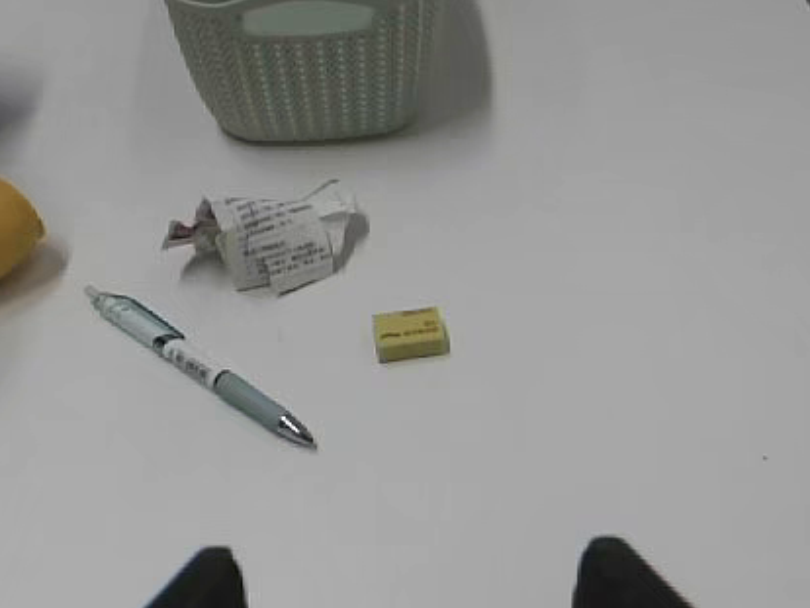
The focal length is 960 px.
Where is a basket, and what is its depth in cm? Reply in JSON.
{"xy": [321, 61], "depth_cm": 48.8}
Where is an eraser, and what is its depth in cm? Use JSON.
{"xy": [407, 335], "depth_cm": 43.8}
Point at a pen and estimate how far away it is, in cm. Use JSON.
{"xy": [126, 313], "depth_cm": 45.4}
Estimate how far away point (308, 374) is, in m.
0.438
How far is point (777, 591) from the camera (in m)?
0.368
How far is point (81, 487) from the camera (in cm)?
40.3
